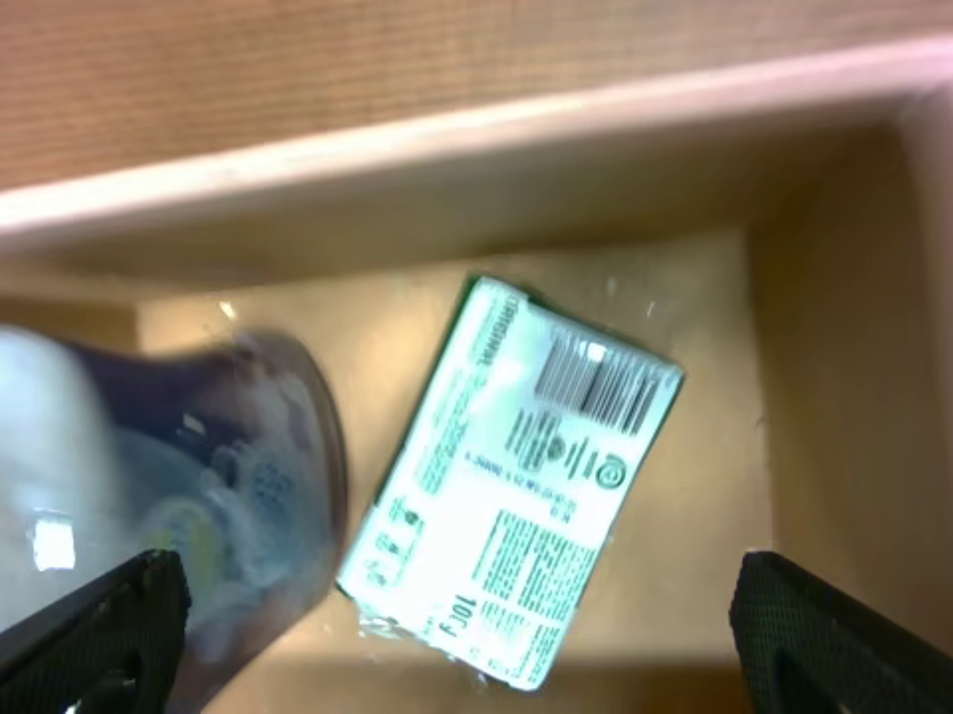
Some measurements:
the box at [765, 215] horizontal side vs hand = right
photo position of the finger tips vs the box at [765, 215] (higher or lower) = lower
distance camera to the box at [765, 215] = 6.1 inches
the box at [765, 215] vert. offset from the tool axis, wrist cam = 1.5 inches up
